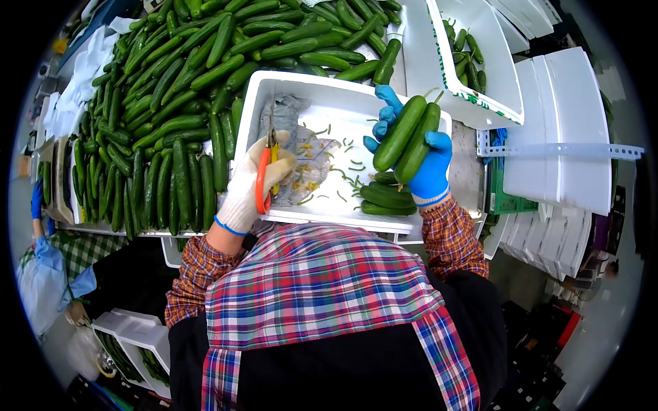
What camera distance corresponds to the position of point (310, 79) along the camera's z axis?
1.101 ft

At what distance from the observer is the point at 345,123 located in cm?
45.3

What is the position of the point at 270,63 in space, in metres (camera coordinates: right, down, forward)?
(-0.134, -0.329, 0.387)

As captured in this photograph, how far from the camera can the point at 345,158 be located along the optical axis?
1.525 feet

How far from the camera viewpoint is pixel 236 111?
35.0 cm

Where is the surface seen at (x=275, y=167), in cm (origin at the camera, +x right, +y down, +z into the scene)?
(-7.5, -5.5, 28.4)

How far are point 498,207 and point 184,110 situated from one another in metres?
0.922

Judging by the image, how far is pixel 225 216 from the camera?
10.96 inches

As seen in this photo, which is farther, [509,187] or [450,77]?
[509,187]

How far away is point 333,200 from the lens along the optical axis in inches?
18.44

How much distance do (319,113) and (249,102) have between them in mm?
173

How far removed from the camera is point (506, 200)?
1.756 ft

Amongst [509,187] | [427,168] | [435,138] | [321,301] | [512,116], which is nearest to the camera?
[321,301]

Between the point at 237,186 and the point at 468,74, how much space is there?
668mm

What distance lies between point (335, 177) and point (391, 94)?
233 millimetres

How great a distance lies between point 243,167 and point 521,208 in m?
0.869

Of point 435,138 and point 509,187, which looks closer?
point 435,138

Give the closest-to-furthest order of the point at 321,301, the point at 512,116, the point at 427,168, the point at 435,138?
the point at 321,301, the point at 435,138, the point at 427,168, the point at 512,116

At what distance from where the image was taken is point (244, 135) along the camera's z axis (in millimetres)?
324

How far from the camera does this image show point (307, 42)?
343 millimetres

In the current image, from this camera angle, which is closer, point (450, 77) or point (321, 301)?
point (321, 301)

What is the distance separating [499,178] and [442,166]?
43.9 cm

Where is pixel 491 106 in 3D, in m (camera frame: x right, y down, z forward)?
(0.360, -0.222, 0.320)
